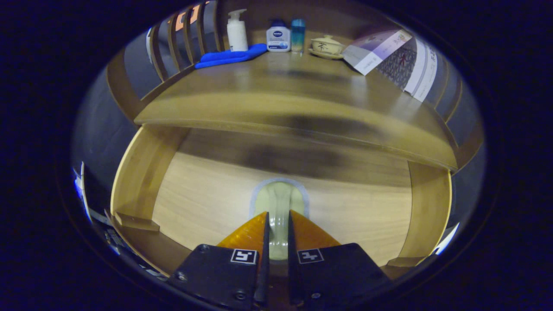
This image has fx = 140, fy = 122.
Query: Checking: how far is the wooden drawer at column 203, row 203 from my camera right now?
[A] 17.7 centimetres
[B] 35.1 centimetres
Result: A
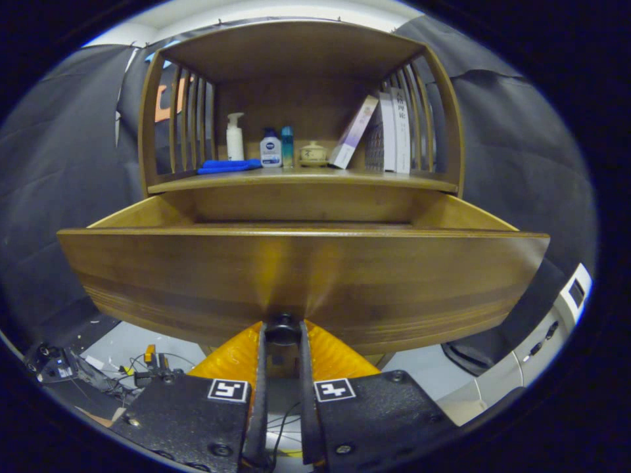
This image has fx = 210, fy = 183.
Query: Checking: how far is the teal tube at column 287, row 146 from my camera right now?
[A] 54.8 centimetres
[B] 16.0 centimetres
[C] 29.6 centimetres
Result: A
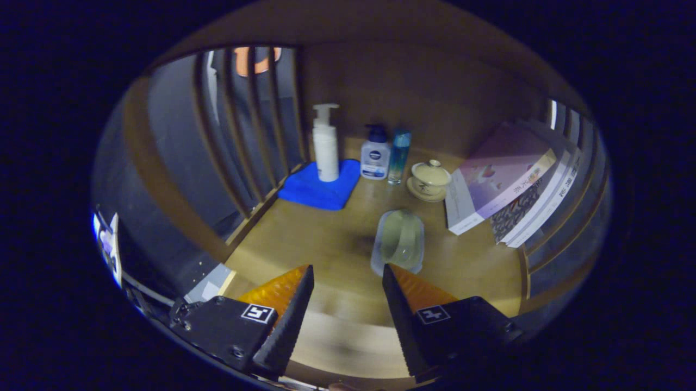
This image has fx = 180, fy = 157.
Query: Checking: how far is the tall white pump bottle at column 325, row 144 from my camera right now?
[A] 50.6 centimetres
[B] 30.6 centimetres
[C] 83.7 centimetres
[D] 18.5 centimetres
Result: B
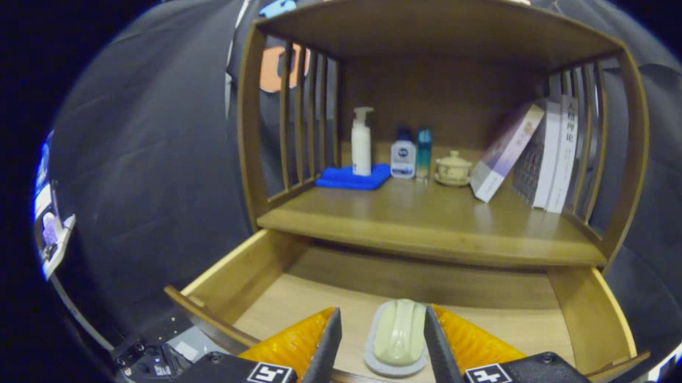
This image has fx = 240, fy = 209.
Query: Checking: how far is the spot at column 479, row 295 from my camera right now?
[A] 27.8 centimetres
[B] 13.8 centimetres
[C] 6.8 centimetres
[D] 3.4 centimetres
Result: A
